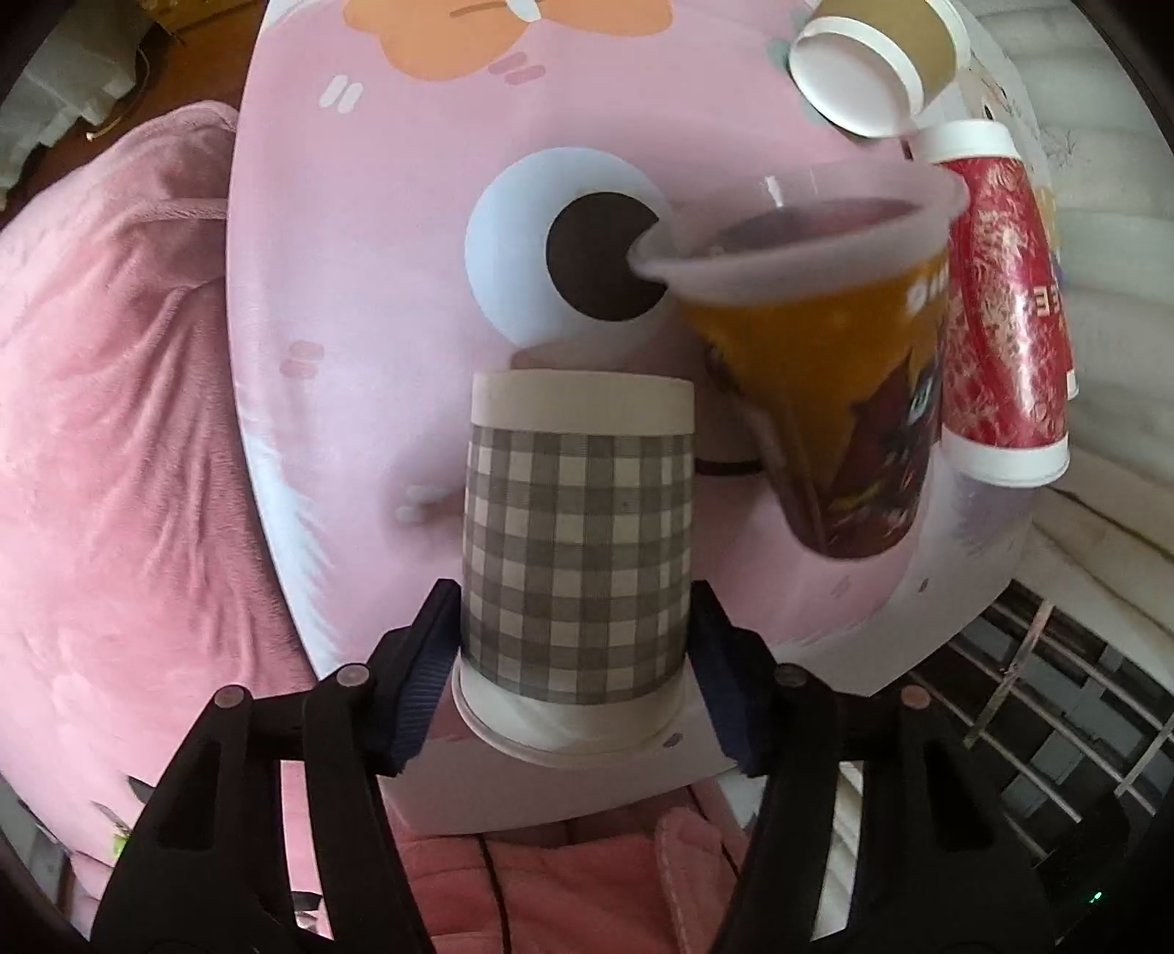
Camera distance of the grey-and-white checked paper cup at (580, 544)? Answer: 9.0 cm.
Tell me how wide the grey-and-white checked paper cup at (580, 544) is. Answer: 5.4 cm.
